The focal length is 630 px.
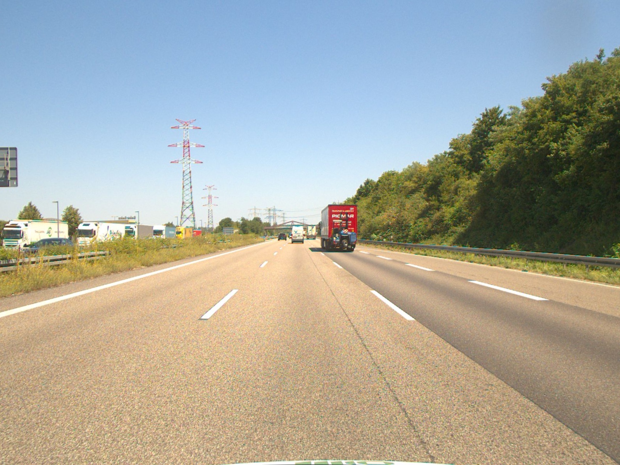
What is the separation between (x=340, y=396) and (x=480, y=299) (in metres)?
9.50

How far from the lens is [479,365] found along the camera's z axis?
7.32 metres

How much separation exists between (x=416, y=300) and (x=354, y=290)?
3.00 m

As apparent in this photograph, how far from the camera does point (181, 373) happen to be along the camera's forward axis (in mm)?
6845

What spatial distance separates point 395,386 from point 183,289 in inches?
459

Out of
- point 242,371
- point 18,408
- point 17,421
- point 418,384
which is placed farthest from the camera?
point 242,371

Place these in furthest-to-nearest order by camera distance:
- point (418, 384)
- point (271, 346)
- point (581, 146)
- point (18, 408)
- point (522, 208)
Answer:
point (522, 208) → point (581, 146) → point (271, 346) → point (418, 384) → point (18, 408)

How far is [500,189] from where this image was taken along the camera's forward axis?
4450cm

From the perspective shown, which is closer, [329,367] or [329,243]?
[329,367]

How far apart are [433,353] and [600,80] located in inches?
1275

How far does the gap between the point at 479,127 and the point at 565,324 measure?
5864cm

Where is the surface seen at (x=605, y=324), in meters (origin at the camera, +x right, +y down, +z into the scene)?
(5.06, 1.49, 10.70)

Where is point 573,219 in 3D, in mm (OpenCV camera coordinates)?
(13760, -661, 32639)

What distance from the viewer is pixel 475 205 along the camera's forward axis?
48.4 meters

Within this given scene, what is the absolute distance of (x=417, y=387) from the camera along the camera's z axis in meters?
6.35

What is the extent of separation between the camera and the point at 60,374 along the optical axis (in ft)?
22.3

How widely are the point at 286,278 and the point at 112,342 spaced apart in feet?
40.9

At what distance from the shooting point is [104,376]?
261 inches

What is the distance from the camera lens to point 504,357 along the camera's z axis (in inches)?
307

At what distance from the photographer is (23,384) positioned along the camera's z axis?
6.40 meters

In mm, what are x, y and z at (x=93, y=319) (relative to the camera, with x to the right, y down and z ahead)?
(-3835, 1463, 11079)

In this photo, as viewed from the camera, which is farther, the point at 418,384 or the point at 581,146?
the point at 581,146

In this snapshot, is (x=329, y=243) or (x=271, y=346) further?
(x=329, y=243)
